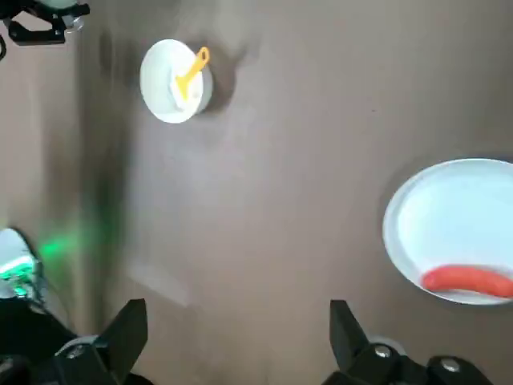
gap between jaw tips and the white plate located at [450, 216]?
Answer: Roughly 335 millimeters.
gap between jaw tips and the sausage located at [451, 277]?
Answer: Roughly 335 millimeters.
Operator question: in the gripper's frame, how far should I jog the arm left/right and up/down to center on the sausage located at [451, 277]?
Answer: 246 millimeters right, then 73 millimeters down.
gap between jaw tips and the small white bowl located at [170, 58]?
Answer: Roughly 432 millimeters.
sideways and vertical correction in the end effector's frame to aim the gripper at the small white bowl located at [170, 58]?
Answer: 127 millimeters left, then 225 millimeters up.
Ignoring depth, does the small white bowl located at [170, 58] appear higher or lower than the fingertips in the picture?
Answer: Higher.
